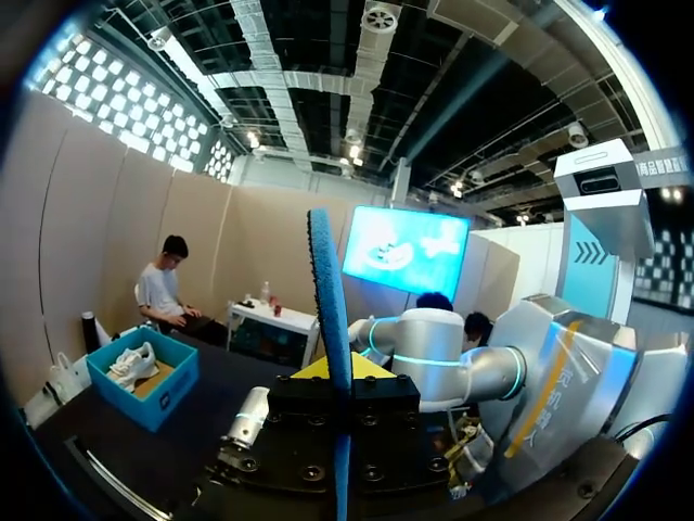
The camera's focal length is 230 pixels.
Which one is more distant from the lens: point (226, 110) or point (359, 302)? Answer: point (226, 110)
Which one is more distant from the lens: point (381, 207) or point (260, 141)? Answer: point (260, 141)
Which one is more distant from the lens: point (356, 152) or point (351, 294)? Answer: point (356, 152)
